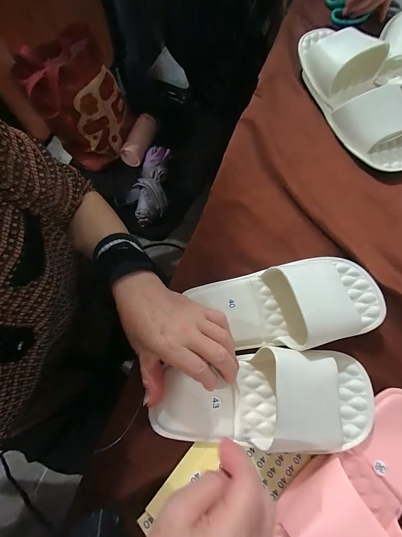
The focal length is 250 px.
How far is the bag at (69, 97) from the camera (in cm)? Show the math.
Endpoints: (49, 41), (109, 164)
Actual size ≈ 33.5 cm
Size in the image = √((109 − 49)² + (164 − 41)²) = 137 px
Distance from the camera = focal length × actual size / size in the image = 250 × 33.5 / 137 = 61.1 cm
